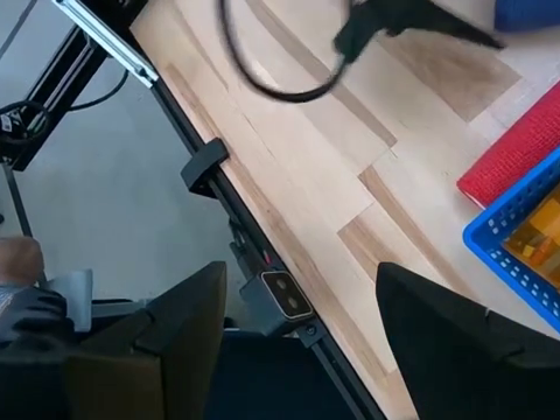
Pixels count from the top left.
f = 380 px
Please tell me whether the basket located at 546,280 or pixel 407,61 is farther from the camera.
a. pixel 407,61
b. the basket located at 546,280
a
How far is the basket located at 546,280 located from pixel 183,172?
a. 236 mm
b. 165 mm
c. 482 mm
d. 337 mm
d
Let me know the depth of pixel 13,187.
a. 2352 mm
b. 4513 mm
a
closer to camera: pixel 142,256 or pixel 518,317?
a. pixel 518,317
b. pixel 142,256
a
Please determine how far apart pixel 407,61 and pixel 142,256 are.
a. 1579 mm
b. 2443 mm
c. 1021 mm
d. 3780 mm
a
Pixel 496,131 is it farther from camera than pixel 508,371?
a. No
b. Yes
b
